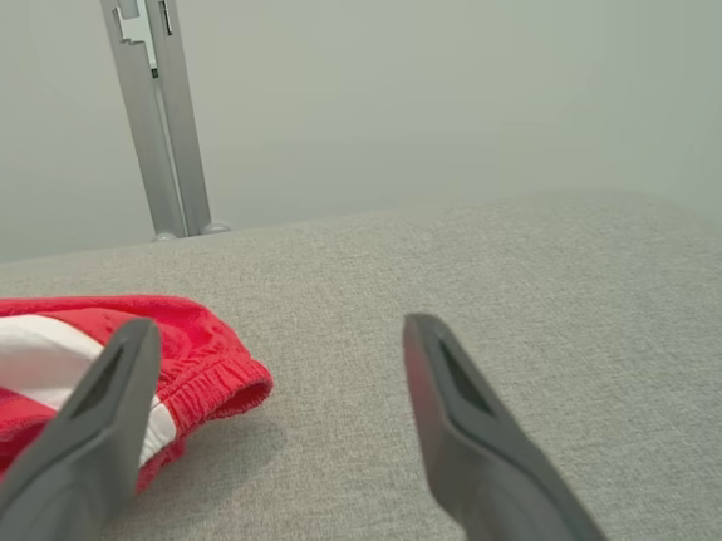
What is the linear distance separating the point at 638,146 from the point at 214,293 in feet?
2.158

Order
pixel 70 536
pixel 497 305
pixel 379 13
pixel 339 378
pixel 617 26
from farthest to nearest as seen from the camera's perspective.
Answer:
pixel 617 26 > pixel 379 13 > pixel 497 305 > pixel 339 378 > pixel 70 536

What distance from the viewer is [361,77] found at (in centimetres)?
71.6

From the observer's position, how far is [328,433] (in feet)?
0.864

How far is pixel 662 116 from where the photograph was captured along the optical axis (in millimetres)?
821

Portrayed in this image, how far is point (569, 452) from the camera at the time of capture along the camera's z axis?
0.260 meters

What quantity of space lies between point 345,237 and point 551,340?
6.53 inches

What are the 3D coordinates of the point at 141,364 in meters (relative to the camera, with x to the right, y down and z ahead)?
(-0.035, 0.015, 0.094)

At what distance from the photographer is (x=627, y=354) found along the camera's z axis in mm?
316

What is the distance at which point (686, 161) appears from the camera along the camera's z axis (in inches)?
33.89

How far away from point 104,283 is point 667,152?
0.734 metres

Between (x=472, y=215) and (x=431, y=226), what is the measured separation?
1.45 inches

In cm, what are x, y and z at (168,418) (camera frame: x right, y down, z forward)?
(-6.5, 5.1, 20.4)

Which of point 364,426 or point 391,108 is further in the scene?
point 391,108

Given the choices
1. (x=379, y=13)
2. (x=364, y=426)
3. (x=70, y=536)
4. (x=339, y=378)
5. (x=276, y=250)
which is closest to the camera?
(x=70, y=536)

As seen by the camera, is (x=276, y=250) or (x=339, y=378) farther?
(x=276, y=250)

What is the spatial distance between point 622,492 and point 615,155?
668mm

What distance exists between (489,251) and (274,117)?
0.393 m

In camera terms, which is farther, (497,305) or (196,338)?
(497,305)

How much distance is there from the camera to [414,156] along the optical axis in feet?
2.546

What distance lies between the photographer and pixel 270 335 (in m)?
0.323

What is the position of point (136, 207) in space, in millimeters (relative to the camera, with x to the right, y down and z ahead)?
(-269, -76, 715)

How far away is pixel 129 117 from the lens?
66.9 centimetres
